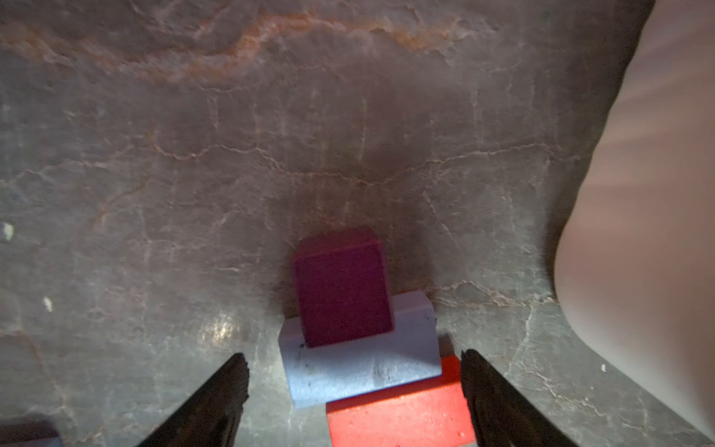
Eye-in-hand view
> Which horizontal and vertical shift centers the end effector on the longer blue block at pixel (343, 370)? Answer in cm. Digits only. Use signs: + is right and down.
-0.4, 0.3
